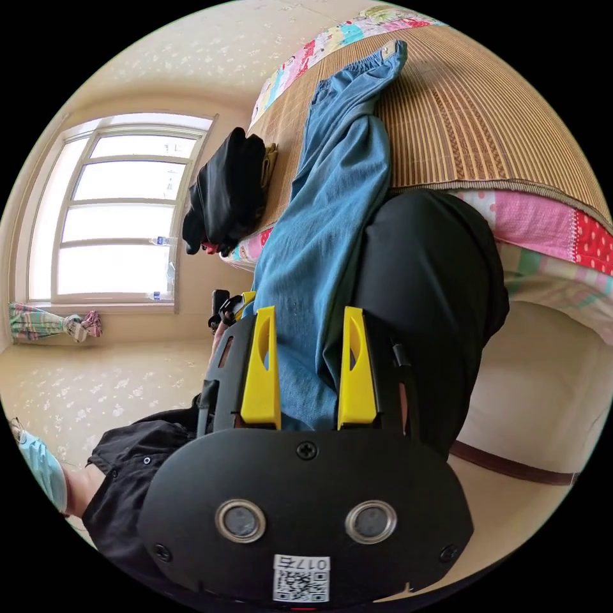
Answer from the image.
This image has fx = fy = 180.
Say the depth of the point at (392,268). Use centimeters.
About 13.7 centimeters from the camera.

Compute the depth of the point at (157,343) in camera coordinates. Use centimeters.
It's 129.3 centimeters away.

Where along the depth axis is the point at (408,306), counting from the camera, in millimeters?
It's about 126 millimeters away.

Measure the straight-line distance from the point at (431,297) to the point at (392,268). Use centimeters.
approx 4.1 centimeters

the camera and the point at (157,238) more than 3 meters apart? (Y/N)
N.

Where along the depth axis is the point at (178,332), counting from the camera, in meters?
Around 1.432 meters.

